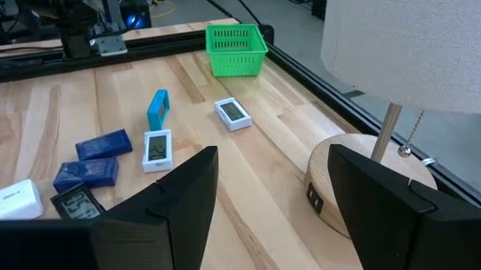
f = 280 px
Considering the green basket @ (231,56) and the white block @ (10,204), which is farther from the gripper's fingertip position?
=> green basket
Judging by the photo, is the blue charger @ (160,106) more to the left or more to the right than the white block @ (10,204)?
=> right
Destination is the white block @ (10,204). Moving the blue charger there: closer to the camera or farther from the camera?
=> closer
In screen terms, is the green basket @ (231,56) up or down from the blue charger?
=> up
